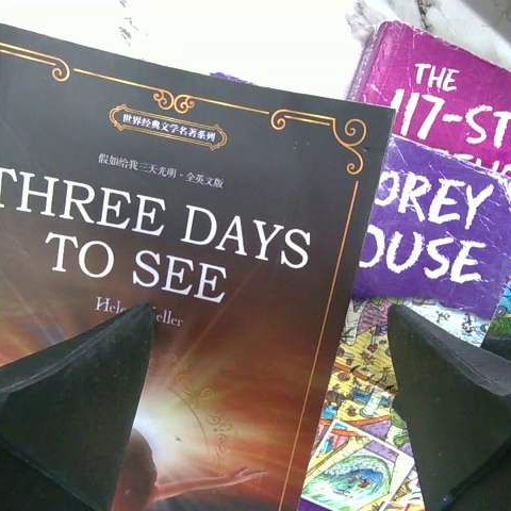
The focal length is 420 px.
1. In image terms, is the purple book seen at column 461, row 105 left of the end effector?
No.
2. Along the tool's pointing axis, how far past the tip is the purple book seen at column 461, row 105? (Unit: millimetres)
79 mm.
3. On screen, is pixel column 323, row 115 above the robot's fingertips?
Yes.
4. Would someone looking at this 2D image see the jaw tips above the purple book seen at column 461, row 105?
No.
